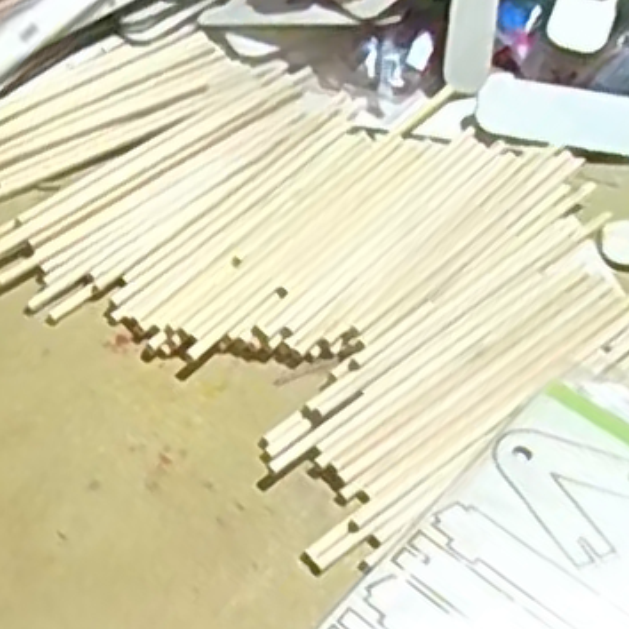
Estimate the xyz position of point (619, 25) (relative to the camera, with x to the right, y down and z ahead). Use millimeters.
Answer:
(139, -133, 515)

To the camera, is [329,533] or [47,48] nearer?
[329,533]

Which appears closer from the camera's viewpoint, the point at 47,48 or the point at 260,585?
the point at 260,585

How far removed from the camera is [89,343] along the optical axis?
1.390 feet

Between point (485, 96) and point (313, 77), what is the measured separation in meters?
0.083

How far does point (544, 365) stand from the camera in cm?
42.0

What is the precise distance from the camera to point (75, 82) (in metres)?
0.515

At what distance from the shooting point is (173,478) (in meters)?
0.386

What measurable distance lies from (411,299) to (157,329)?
10.5 centimetres

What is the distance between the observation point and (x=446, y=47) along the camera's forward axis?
0.517 meters

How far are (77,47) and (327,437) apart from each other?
0.859 feet

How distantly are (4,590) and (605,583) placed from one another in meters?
0.199

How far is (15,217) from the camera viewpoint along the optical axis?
461 millimetres

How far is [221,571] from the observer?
14.27 inches

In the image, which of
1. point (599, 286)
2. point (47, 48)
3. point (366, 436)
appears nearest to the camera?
point (366, 436)

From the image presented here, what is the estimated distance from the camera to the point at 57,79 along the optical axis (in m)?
0.518

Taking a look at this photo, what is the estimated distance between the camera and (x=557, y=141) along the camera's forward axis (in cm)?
50.0

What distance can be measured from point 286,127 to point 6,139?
0.437 ft

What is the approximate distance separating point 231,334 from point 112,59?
187 mm

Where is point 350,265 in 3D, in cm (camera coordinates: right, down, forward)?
(1.5, -2.0, 44.4)

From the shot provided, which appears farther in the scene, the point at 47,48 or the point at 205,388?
the point at 47,48

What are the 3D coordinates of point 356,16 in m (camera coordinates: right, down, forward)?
(0.019, -0.144, 0.522)

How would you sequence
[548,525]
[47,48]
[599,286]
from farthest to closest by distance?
[47,48] > [599,286] > [548,525]
